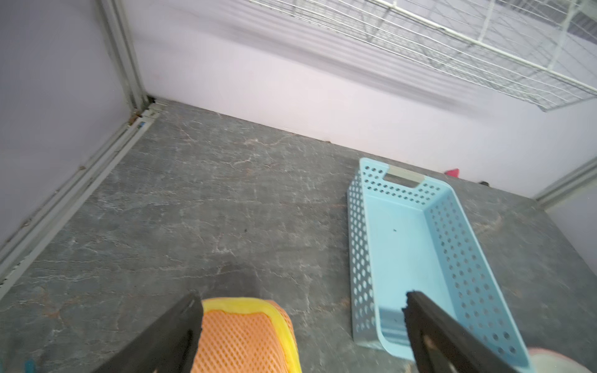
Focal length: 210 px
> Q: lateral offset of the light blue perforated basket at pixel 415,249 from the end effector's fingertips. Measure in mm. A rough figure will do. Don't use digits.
Right: two hundred twenty-six millimetres.
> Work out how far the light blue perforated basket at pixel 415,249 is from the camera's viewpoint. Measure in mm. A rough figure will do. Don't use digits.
Four hundred fifteen millimetres.
